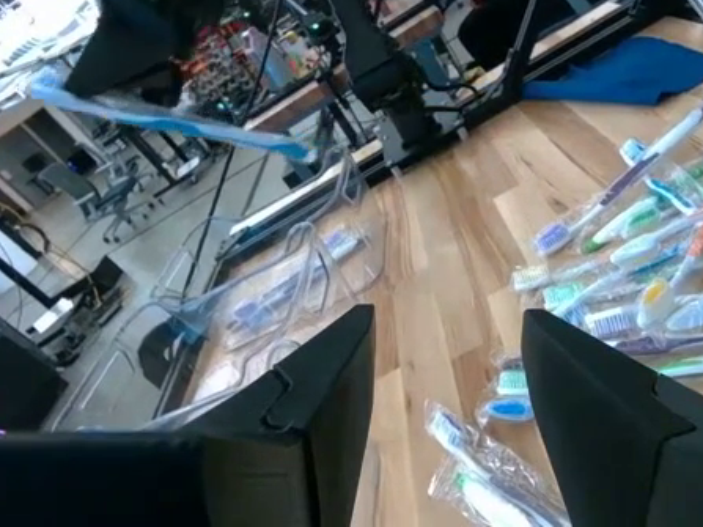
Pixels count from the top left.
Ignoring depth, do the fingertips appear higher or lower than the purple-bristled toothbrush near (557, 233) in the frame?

lower

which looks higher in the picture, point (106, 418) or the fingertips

the fingertips

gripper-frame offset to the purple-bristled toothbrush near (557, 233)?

11.3 centimetres to the right; 8.1 centimetres down; 31.7 centimetres forward

